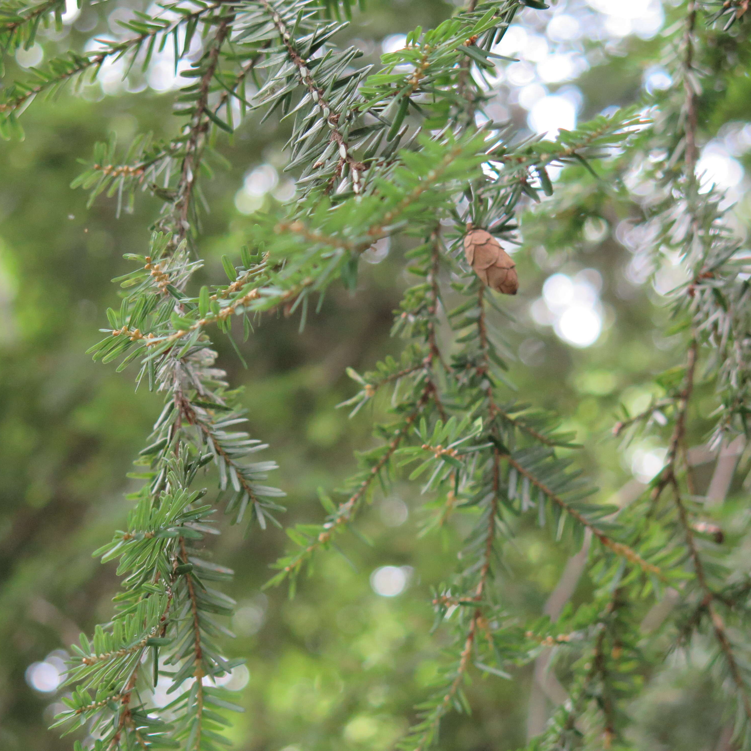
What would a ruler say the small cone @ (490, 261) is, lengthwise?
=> 0.018 m
